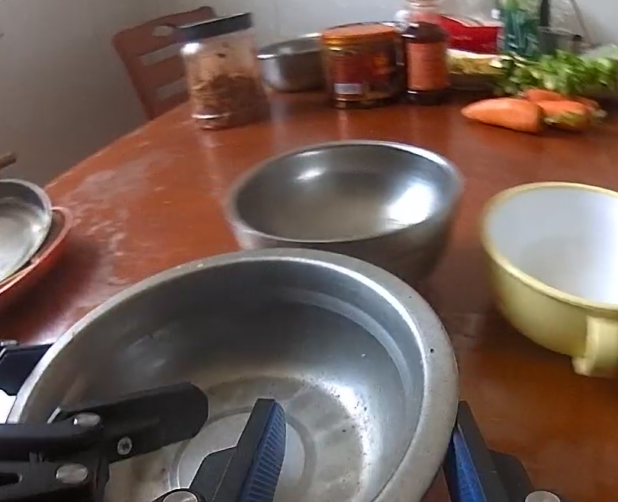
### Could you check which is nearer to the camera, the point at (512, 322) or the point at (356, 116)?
the point at (512, 322)

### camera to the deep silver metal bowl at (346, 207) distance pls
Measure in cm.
approx. 26.9 centimetres

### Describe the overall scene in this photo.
A gripper is at the near side of a shiny reddish-brown table, right by a metal basin, with another metal bowl and a yellow cup with a white inside beyond it. Jars, a bottle, carrots and leafy greens sit toward the back, and a wooden chair stands behind the table against a pale wall.

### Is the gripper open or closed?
Open, around the basin's rim

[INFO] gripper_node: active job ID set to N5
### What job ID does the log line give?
N5

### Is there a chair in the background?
Yes, a wooden chair back can be seen behind the table.

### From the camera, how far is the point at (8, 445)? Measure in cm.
approx. 8.7 centimetres

